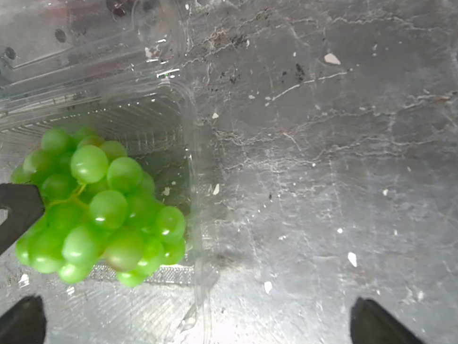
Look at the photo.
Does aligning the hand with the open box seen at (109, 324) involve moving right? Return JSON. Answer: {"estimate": false}
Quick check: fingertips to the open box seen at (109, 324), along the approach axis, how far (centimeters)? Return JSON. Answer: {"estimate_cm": 8.6}
